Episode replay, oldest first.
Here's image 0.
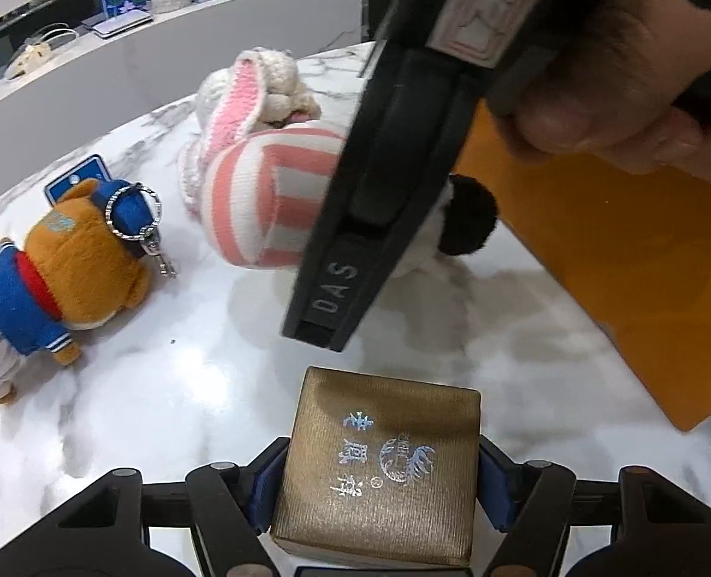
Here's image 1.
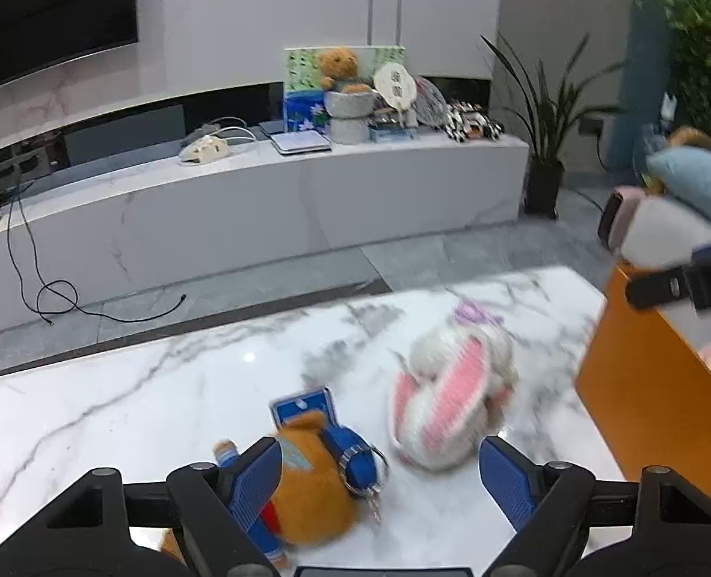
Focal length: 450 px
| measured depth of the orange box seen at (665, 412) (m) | 0.23 |
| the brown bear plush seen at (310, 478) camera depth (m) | 0.22 |
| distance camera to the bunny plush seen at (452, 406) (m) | 0.26 |
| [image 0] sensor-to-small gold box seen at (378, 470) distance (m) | 0.11 |
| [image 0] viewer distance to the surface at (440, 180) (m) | 0.08 |
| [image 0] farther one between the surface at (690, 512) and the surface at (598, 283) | surface at (598, 283) |
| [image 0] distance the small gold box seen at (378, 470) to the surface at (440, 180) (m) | 0.08 |
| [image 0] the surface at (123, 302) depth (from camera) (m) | 0.20 |
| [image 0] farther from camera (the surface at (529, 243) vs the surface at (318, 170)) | surface at (529, 243) |
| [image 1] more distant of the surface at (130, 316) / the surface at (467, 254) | surface at (467, 254) |
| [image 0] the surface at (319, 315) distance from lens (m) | 0.11 |
